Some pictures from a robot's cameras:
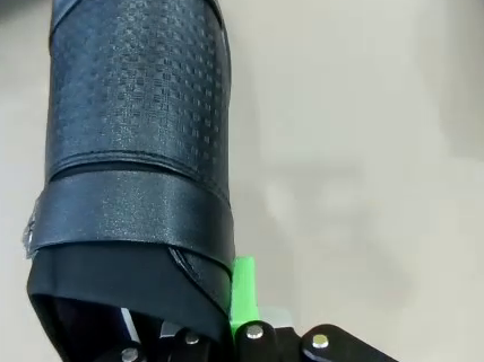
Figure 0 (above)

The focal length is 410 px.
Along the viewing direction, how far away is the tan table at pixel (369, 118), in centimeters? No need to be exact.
Estimated at 31 cm.
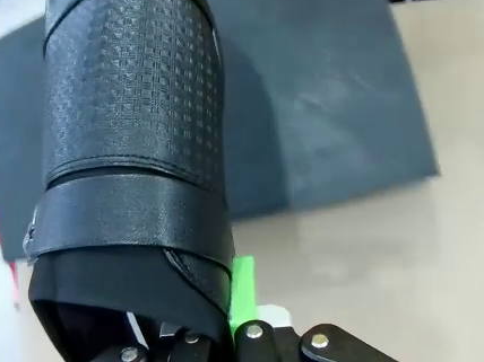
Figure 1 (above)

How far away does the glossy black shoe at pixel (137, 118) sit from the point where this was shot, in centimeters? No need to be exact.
The depth is 11 cm.
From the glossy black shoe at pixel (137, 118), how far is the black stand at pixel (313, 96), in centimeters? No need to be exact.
The distance is about 23 cm.
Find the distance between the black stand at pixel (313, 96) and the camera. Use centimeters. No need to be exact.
Close to 32 cm.
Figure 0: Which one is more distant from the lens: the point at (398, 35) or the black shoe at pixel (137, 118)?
Looks like the point at (398, 35).
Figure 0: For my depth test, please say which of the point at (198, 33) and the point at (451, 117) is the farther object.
The point at (451, 117), I'd say.
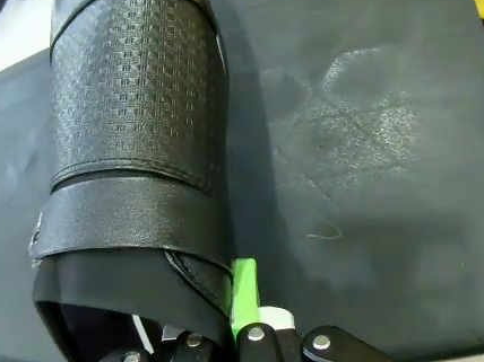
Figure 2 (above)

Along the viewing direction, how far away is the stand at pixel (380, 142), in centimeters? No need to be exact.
The stand at pixel (380, 142) sits about 21 cm away.
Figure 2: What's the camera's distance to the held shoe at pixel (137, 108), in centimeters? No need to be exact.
12 cm or so.
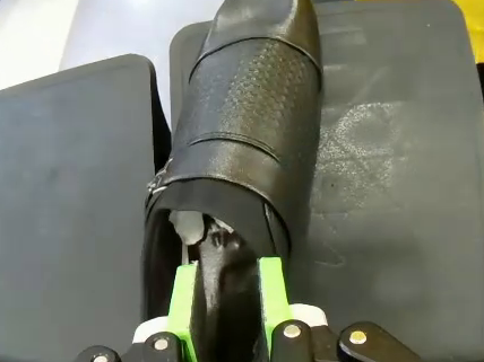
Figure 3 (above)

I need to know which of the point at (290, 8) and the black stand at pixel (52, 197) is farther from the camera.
the black stand at pixel (52, 197)
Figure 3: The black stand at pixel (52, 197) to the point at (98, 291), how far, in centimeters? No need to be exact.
Best guess: 8 cm.
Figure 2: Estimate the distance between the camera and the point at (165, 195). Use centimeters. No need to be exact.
I'd estimate 11 cm.
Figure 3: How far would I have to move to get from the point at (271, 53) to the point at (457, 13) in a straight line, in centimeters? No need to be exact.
Straight line: 14 cm.
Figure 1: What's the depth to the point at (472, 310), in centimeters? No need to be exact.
Approximately 32 cm.
